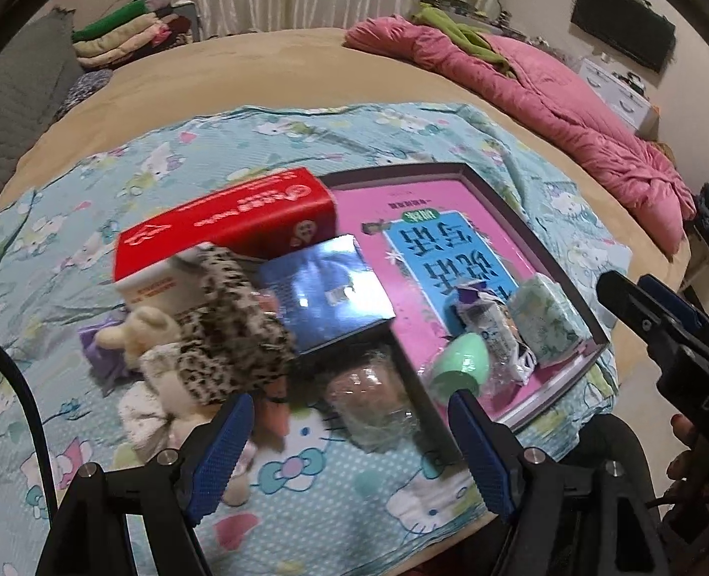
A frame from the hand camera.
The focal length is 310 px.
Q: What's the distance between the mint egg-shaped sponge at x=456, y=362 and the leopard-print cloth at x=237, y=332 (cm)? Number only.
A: 14.4
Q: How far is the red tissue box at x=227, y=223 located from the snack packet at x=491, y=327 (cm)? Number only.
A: 22.1
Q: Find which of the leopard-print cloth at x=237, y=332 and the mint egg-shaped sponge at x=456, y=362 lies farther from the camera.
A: mint egg-shaped sponge
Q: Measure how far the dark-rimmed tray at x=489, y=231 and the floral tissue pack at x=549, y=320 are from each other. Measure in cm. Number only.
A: 15.6
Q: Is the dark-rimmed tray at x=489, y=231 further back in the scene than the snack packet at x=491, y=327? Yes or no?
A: yes
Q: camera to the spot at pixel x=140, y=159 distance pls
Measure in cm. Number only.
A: 38.0
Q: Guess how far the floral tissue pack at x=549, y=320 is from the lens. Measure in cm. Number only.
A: 22.7
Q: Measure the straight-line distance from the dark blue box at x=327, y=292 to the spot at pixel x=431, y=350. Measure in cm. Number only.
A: 10.6
